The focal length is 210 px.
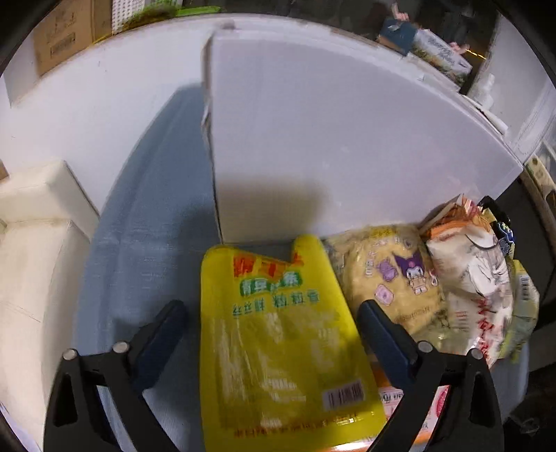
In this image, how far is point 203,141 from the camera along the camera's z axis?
187 millimetres

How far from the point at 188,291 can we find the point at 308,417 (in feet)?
0.315

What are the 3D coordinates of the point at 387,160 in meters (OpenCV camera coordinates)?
(0.055, -0.039, 0.089)

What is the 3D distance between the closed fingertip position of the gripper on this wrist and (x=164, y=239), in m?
0.084

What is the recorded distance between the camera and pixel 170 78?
0.834 ft

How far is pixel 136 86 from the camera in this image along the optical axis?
0.246 m

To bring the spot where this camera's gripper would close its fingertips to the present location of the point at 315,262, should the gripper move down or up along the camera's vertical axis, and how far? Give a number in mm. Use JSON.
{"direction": "up", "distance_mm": 23}

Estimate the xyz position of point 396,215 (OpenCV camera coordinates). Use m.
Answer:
(0.090, -0.019, 0.139)

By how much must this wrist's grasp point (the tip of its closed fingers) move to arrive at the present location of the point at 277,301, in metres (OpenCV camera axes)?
(0.002, -0.005, -0.030)

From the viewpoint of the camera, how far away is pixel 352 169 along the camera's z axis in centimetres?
9.4

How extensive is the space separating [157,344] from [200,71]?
1.240 feet

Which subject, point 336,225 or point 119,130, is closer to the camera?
point 336,225

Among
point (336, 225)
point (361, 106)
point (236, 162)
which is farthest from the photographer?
point (336, 225)

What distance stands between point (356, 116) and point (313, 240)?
0.073 metres

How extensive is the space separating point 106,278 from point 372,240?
187 mm

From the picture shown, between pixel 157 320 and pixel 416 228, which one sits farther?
pixel 416 228

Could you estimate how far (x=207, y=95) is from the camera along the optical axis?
0.055 metres

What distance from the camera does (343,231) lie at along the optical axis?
14.9cm

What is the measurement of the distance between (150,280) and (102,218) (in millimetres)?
80

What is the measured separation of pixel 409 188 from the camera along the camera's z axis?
111 millimetres

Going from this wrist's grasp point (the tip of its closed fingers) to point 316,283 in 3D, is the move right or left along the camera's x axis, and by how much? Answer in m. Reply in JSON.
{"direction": "right", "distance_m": 0.021}

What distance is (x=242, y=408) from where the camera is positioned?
0.074 meters

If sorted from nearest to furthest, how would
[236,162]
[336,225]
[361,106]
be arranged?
[361,106] < [236,162] < [336,225]

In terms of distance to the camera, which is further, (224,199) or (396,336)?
(224,199)

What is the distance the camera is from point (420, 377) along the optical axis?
0.161ft

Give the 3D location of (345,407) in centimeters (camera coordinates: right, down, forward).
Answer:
(3.2, 7.4, 7.0)

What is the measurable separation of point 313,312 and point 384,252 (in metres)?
0.071
